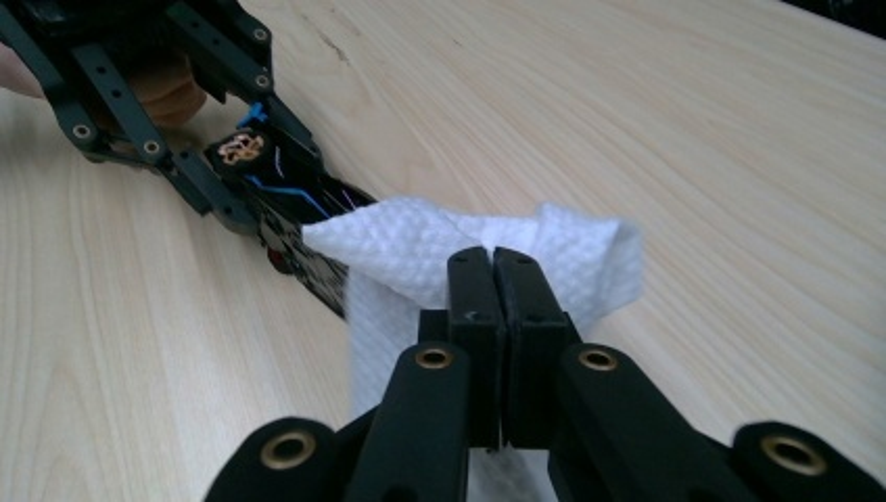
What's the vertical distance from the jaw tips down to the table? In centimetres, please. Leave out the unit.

7.5

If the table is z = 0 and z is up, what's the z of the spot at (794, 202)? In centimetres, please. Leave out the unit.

0.0

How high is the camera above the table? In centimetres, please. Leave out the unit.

16.7

